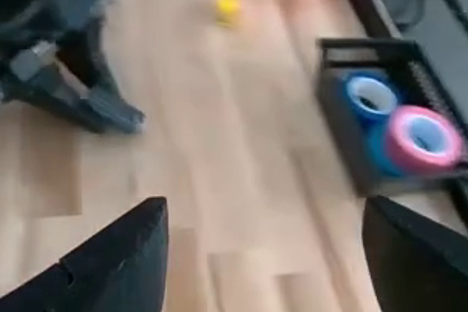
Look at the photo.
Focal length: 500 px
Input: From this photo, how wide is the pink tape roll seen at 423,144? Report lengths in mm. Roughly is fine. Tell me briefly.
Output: Around 65 millimetres, I'd say.
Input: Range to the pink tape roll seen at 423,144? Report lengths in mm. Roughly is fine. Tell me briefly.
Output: 434 millimetres, roughly.
